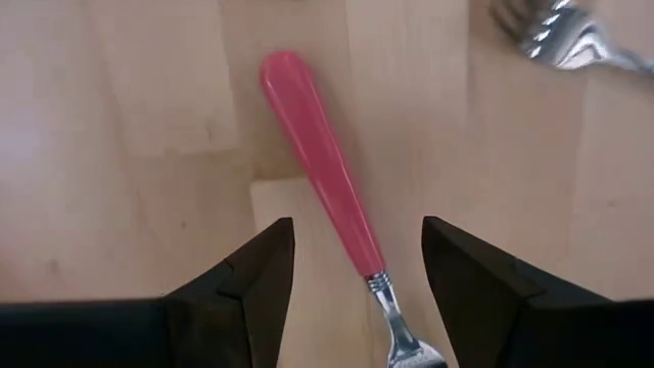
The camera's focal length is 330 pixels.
Q: I want to know how far the pink-handled fork at (319, 165) is from pixel (541, 53). Measure in centimetres. Number only.
A: 9.6
Q: Say the depth of pixel (582, 87). Measure in centimetres. Number only.
A: 13.1
Q: What distance separates the pink-handled fork at (319, 165) from the camera? Measure in centimetres. Number only.
A: 13.0
Q: What's the depth to pixel (264, 23)? Measure in centimetres. Number only.
A: 12.3
Q: If I'm looking through this camera, how far away is pixel (44, 77)? Measure in centimetres. Number only.
A: 12.7
Q: Could you estimate how far pixel (314, 291) is from the camera? Measure in centimetres. Number only.
A: 15.4
Q: how far away is pixel (159, 18) from the camera in this shot
Measure in centimetres. Number only.
A: 12.2
